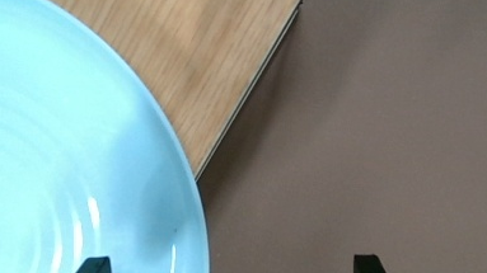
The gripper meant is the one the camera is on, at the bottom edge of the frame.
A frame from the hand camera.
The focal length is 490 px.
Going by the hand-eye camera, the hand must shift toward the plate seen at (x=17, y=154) up.
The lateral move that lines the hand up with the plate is 0.072 metres to the left.
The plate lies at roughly 0.163 metres from the camera.
